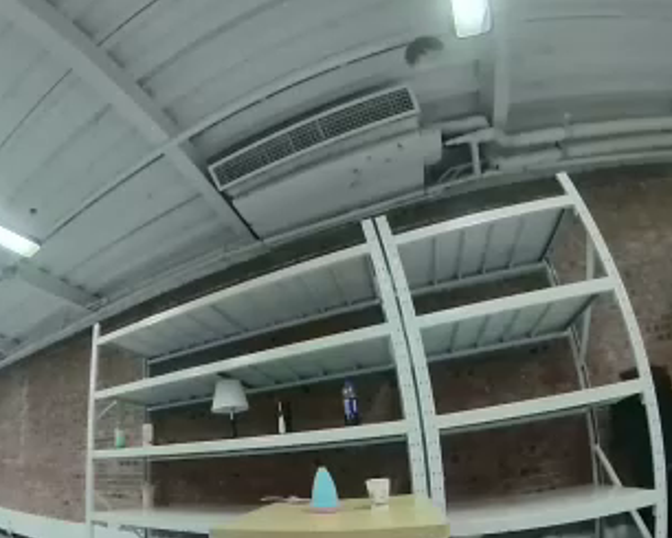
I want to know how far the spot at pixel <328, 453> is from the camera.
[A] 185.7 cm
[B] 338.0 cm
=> [A] 185.7 cm
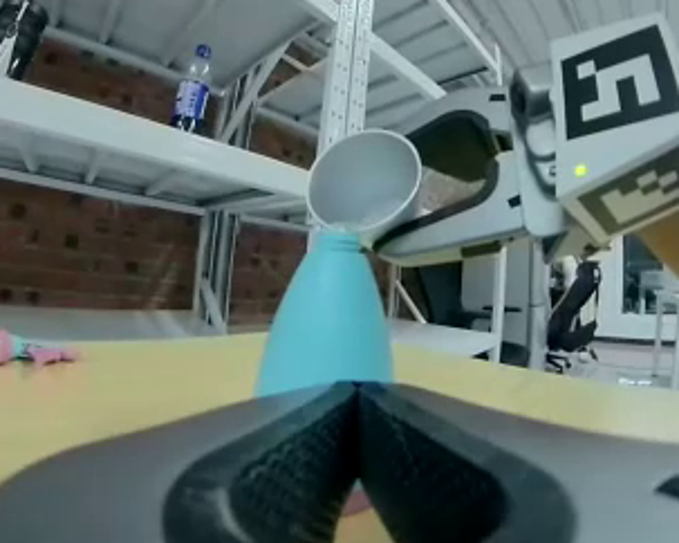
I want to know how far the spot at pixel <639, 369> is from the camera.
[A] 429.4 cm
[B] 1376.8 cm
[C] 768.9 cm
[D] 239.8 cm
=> [D] 239.8 cm
